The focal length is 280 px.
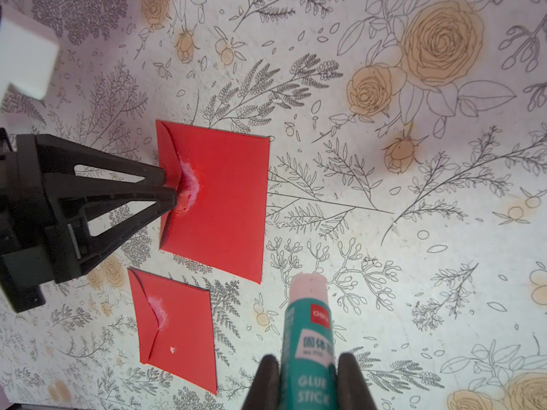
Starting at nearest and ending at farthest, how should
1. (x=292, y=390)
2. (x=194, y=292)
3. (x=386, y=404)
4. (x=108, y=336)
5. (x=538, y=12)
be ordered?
1. (x=292, y=390)
2. (x=538, y=12)
3. (x=386, y=404)
4. (x=194, y=292)
5. (x=108, y=336)

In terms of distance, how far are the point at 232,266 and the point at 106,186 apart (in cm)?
10.3

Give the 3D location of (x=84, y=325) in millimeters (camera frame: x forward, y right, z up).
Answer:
(359, -224, -136)

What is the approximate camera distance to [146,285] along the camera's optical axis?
0.953 feet

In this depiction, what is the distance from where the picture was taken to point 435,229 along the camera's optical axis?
15.4cm

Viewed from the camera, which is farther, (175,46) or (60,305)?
(60,305)

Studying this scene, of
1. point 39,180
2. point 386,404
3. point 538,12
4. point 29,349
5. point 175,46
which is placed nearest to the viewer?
point 538,12

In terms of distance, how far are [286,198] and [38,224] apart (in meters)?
0.14

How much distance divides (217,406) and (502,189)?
0.30 meters

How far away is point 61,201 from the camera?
0.18 meters

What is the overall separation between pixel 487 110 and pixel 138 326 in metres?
0.35

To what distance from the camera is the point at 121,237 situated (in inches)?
8.51

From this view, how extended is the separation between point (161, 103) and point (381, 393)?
0.27 meters

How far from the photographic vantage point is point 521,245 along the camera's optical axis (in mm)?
134

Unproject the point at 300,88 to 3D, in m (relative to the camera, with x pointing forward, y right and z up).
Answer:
(0.178, 0.019, 0.069)

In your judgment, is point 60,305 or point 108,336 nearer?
point 108,336

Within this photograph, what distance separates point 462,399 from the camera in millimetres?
166

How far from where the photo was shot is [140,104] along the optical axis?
0.812ft

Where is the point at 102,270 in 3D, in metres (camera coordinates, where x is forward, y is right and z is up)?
(0.320, -0.181, -0.067)

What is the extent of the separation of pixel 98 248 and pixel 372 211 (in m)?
0.19

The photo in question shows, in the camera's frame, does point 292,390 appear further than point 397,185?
No

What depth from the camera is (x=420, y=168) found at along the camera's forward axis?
151mm

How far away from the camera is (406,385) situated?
182 mm
